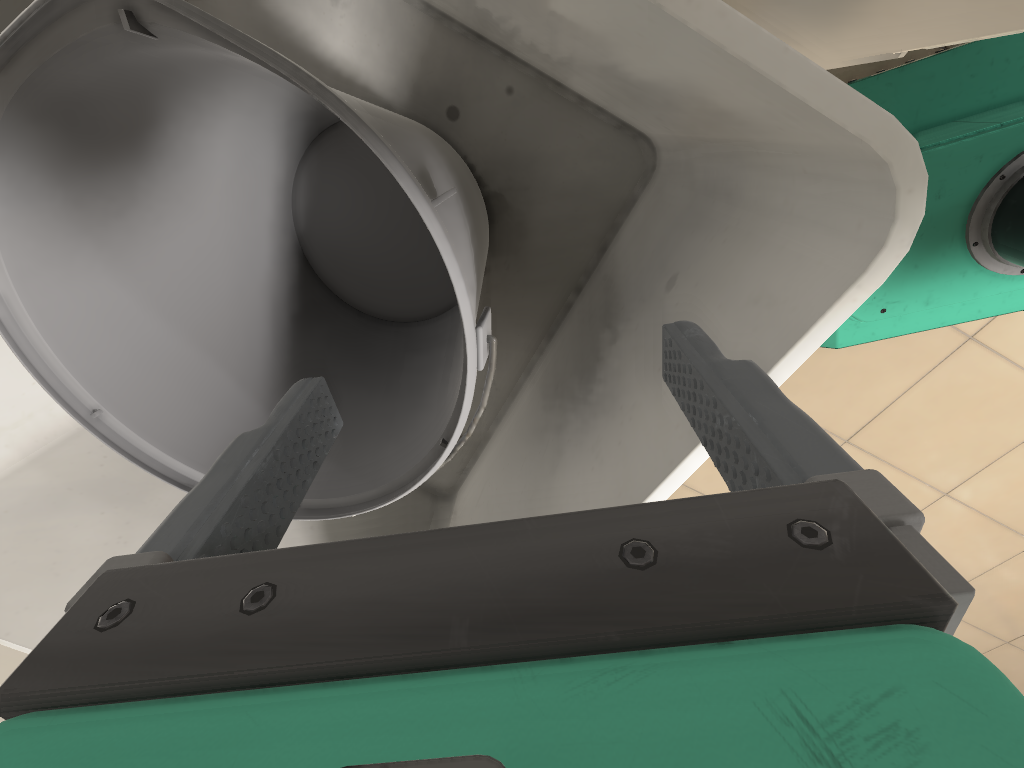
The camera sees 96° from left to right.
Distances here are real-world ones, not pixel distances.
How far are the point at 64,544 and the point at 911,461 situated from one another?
161.8 centimetres

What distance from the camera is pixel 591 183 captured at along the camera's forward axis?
16.77 inches

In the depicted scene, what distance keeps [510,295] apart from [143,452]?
33.9 cm

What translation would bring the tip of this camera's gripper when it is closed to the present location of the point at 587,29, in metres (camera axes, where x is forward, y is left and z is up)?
(0.028, -0.036, 0.137)

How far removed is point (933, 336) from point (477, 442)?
3.490ft

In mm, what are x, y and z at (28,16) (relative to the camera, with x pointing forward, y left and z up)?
(178, 189, 143)

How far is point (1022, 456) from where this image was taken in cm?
112.4

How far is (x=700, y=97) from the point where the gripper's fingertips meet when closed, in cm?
14.2

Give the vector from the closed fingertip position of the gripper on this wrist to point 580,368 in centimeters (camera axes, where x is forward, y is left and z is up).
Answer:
(22.0, -6.2, 1.0)

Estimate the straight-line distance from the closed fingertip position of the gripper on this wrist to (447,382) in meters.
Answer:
0.198

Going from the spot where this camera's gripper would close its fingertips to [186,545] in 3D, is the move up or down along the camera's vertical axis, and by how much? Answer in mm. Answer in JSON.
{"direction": "down", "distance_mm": 35}

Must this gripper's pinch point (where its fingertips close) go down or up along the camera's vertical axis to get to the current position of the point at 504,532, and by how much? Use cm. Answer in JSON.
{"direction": "down", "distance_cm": 2.3}

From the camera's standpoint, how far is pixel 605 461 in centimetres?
26.1

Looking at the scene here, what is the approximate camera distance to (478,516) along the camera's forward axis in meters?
0.478

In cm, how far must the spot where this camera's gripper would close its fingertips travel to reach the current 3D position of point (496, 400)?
41.1

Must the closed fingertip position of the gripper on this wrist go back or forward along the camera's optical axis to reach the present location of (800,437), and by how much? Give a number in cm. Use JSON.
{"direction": "back", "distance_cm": 6.4}

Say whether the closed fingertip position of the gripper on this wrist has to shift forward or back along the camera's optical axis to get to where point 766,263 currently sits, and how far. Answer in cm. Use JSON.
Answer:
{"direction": "forward", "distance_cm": 4.6}

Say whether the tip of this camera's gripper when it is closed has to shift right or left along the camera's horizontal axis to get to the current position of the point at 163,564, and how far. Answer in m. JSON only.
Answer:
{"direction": "left", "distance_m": 0.047}

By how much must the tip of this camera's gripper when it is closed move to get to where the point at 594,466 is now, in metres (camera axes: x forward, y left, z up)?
(0.119, -0.055, -0.051)

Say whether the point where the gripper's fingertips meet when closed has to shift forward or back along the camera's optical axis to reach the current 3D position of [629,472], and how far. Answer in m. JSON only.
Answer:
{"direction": "forward", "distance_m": 0.078}
